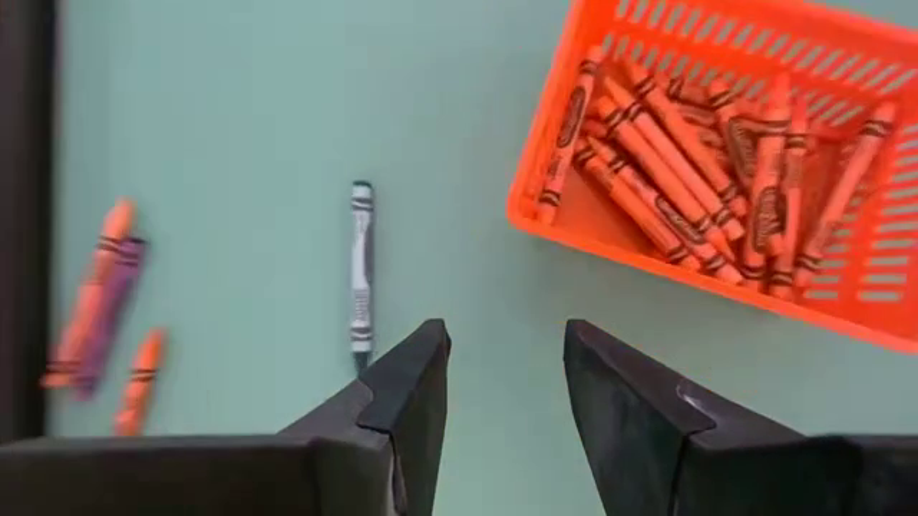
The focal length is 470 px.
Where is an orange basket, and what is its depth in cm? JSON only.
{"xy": [732, 40], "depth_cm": 18.4}
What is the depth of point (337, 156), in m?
0.223
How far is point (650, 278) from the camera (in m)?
0.214
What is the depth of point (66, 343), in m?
0.210
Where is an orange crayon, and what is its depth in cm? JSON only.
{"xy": [878, 126], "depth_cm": 19.2}
